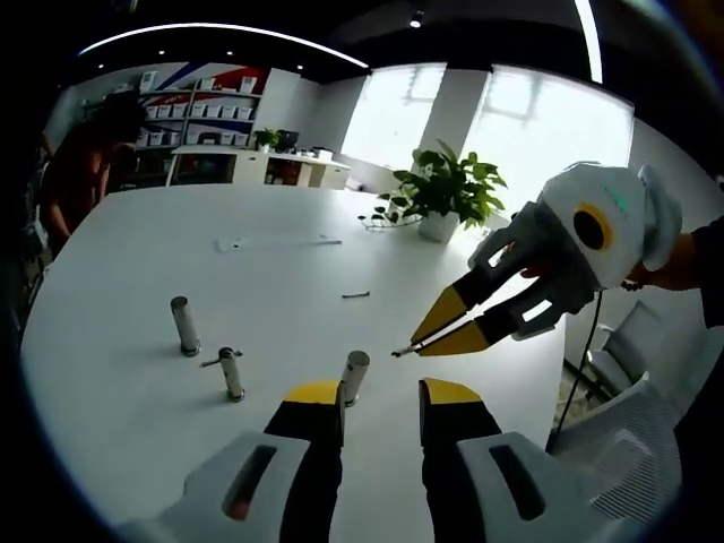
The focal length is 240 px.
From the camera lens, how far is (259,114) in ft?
12.424

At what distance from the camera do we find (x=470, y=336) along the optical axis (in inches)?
5.50

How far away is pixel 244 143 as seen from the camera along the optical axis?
393.5 cm

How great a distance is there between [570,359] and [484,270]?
2.513 m

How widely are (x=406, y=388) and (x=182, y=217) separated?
607 mm

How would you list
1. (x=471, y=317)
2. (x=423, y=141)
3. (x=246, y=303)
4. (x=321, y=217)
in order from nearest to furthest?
(x=246, y=303) < (x=471, y=317) < (x=321, y=217) < (x=423, y=141)

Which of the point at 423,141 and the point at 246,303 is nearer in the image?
the point at 246,303

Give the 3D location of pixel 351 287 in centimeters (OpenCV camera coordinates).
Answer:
(-4.4, 2.3, 40.4)

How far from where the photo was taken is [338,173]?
3.131 metres

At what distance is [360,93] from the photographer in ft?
11.401

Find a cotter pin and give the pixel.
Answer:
[403,353]

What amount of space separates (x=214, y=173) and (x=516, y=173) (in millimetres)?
4875

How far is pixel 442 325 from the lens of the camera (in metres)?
0.148

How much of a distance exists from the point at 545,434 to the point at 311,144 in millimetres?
5795

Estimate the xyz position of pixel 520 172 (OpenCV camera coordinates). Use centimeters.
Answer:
(145.2, -103.0, 193.8)

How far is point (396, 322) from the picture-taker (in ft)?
1.170

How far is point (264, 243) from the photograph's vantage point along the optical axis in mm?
443

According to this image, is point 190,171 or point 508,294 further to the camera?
point 190,171
